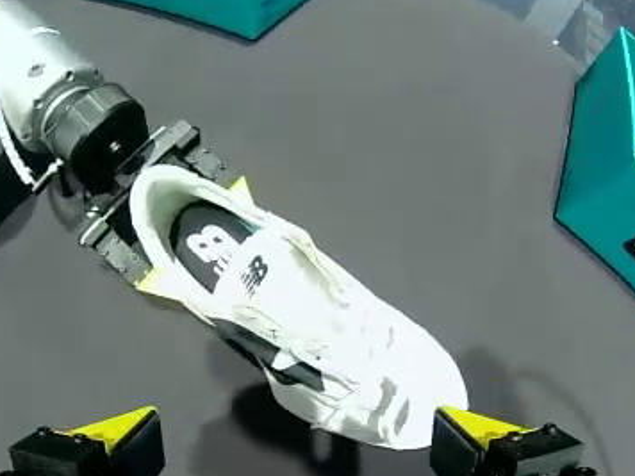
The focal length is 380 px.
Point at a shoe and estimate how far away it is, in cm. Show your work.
Pixel: (350, 366)
Edges: (250, 354), (329, 258)
Apparent span = sqrt((329 - 250)^2 + (354 - 258)^2) = 124 px
True span ≈ 8.0 cm
Distance from the camera = focal length * true span / apparent span = 380 * 8.0 / 124 = 24.5 cm
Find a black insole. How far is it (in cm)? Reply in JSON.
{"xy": [207, 232], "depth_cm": 28.6}
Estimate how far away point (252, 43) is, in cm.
39.5
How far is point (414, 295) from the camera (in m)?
0.326
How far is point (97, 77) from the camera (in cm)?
26.1
